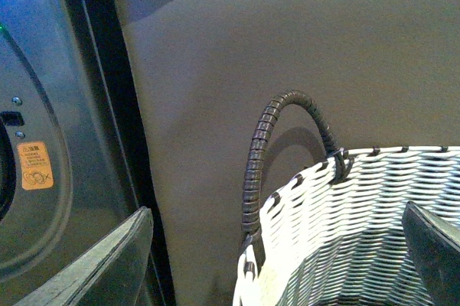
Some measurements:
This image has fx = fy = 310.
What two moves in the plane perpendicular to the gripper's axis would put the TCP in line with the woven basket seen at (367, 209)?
right 13.1 cm; down 16.7 cm
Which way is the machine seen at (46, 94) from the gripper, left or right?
left
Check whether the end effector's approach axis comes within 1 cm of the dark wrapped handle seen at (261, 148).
no
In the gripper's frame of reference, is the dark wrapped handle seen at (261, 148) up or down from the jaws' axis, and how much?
down 3.1 cm
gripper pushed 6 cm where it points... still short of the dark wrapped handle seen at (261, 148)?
yes
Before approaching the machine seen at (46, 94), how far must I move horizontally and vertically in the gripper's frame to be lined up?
left 19.2 cm; down 3.0 cm
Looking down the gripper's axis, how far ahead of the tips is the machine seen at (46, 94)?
18.8 cm
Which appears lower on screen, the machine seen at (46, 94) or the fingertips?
the fingertips
